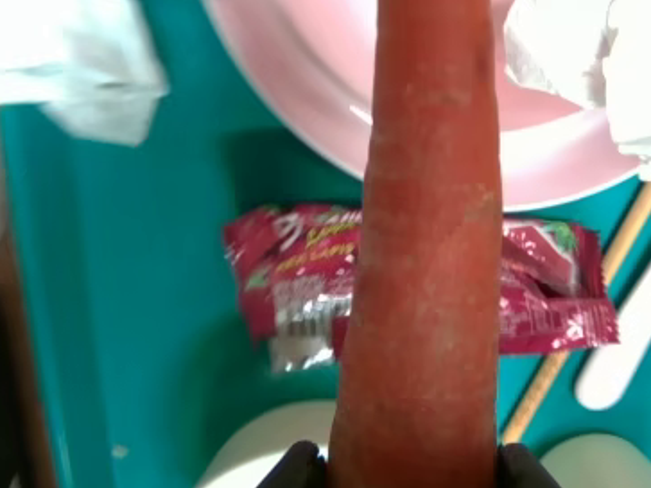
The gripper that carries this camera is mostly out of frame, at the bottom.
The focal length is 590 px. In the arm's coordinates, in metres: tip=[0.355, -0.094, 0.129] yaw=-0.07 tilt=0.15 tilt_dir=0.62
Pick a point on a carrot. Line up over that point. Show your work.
Carrot: at (413, 431)
Going straight down, the gripper lands at: (403, 469)
Gap right in the picture ≈ 0.001 m
Gap up in the picture ≈ 0.015 m
Picture right, in the arm's axes = (cos(yaw), sin(yaw)) = (cos(-0.07), sin(-0.07)) = (0.998, -0.070)
Picture up, in the arm's axes = (-sin(yaw), cos(yaw)) = (0.070, 0.998)
Move = gap right × picture right + gap up × picture up = 0.001 × (0.998, -0.070) + 0.015 × (0.070, 0.998) = (0.002, 0.015) m
Target = tip + move = (0.355, -0.094) + (0.002, 0.015) = (0.357, -0.079) m
Distance to move = √(0.002² + 0.015²) = 0.015 m
Lined up before the move (within 0.02 m)? 0.015 < 0.02, so yes
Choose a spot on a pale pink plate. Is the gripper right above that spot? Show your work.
Pale pink plate: at (293, 18)
Going straight down, the gripper lands at: (403, 469)
Gap right in the picture ≈ -0.021 m
Gap up in the picture ≈ 0.073 m
Picture right, in the arm's axes = (cos(yaw), sin(yaw)) = (cos(-0.07), sin(-0.07)) = (0.998, -0.070)
Picture up, in the arm's axes = (-sin(yaw), cos(yaw)) = (0.070, 0.998)
Move = gap right × picture right + gap up × picture up = -0.021 × (0.998, -0.070) + 0.073 × (0.070, 0.998) = (-0.016, 0.074) m
Target = tip + move = (0.355, -0.094) + (-0.016, 0.074) = (0.339, -0.020) m
Distance to move = √((-0.016)² + 0.074²) = 0.076 m
Lined up (within 0.02 m)? 0.076 ≥ 0.02, so no
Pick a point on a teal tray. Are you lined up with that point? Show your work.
Teal tray: at (158, 381)
Going straight down, the gripper lands at: (403, 469)
Gap right in the picture ≈ -0.082 m
Gap up in the picture ≈ -0.059 m (measured parallel to the ground, though from here the point appears above the landing spot)
Picture right, in the arm's axes = (cos(yaw), sin(yaw)) = (cos(-0.07), sin(-0.07)) = (0.998, -0.070)
Picture up, in the arm's axes = (-sin(yaw), cos(yaw)) = (0.070, 0.998)
Move = gap right × picture right + gap up × picture up = -0.082 × (0.998, -0.070) + (-0.059) × (0.070, 0.998) = (-0.086, -0.053) m
Target = tip + move = (0.355, -0.094) + (-0.086, -0.053) = (0.269, -0.147) m
Distance to move = √((-0.086)² + (-0.053)²) = 0.101 m
Lined up (within 0.02 m)? 0.101 ≥ 0.02, so no
